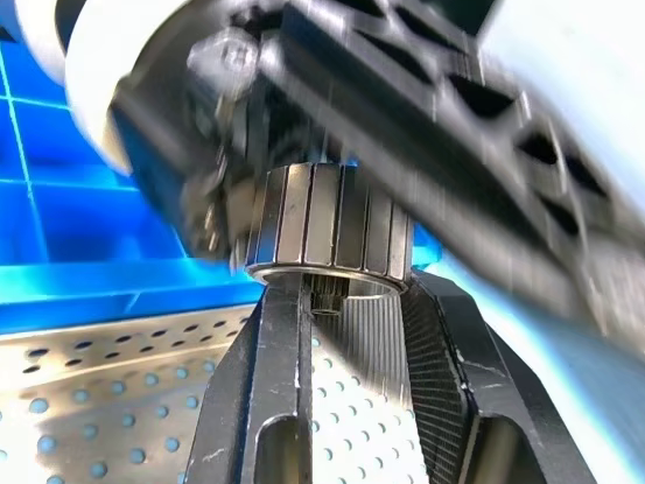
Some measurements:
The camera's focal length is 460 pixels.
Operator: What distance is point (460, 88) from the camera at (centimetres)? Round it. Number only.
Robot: 7
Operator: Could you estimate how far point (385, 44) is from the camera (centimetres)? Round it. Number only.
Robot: 7
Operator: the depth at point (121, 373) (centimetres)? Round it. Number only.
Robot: 23
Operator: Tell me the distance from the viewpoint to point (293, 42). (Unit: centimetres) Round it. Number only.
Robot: 7
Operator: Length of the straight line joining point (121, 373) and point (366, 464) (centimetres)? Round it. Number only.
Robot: 15
